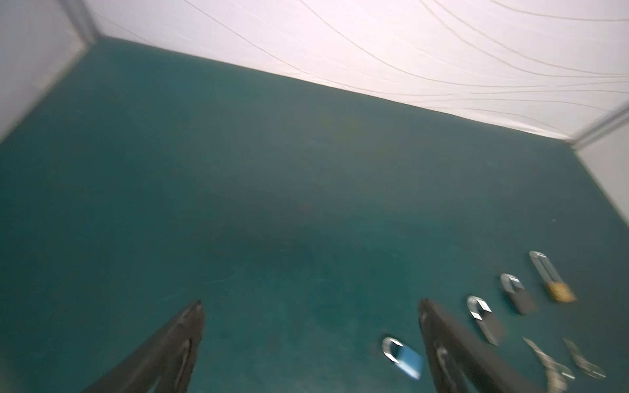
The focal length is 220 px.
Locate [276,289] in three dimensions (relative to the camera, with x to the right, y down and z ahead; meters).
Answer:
(-0.042, 0.116, 0.271)

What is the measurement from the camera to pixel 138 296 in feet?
0.79

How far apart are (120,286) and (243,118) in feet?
0.93

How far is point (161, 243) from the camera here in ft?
0.89

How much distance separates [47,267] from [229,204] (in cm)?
19.4

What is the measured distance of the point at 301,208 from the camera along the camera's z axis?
0.33m

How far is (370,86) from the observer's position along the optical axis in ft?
1.67

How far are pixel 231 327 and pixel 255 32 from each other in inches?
18.24

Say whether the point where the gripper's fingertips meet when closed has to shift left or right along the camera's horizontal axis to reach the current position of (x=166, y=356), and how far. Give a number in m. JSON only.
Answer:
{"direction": "left", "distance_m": 0.046}

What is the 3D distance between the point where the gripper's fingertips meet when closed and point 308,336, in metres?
0.19

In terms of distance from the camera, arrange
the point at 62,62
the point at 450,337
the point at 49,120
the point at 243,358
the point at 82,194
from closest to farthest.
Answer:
the point at 450,337 < the point at 243,358 < the point at 82,194 < the point at 49,120 < the point at 62,62

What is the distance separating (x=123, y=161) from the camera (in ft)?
1.02

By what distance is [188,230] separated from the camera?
0.28 m

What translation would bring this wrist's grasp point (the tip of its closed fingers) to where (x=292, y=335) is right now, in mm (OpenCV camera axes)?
(-20, 106, 157)

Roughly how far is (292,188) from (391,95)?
0.35 meters

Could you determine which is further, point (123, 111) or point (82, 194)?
point (123, 111)

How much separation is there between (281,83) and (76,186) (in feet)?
1.21

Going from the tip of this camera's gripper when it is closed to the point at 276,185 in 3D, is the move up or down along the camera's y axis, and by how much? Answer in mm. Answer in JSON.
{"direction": "up", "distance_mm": 55}

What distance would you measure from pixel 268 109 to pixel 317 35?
165 mm

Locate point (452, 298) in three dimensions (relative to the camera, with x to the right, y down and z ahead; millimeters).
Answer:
(201, 145, 311)

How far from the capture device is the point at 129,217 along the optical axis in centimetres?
27.8

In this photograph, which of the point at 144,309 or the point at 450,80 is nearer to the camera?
the point at 144,309

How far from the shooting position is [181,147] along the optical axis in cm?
34.3

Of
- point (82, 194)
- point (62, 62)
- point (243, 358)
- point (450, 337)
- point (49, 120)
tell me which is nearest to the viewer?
point (450, 337)

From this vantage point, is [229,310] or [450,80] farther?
[450,80]

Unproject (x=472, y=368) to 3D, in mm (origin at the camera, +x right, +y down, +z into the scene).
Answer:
(49, 51, 67)

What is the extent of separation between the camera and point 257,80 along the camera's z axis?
458mm
